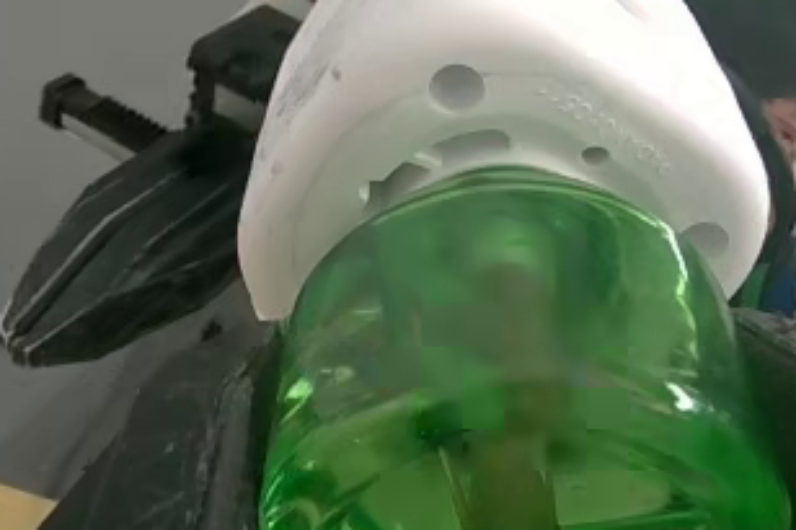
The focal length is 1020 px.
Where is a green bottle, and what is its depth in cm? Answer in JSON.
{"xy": [520, 502], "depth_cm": 7.9}
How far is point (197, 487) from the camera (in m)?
0.069
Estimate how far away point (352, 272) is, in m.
0.093
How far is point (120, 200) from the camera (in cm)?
20.5
